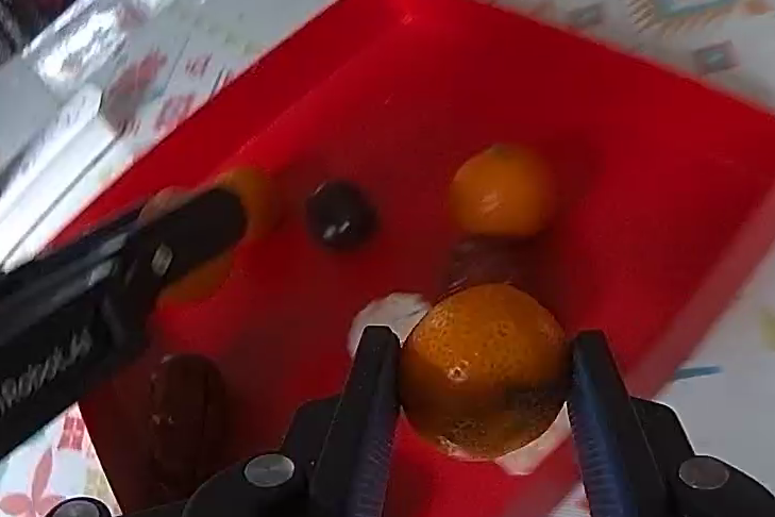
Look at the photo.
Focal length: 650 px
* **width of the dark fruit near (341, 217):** 2.7 cm
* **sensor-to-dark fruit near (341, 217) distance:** 23.5 cm
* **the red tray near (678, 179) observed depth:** 22.6 cm
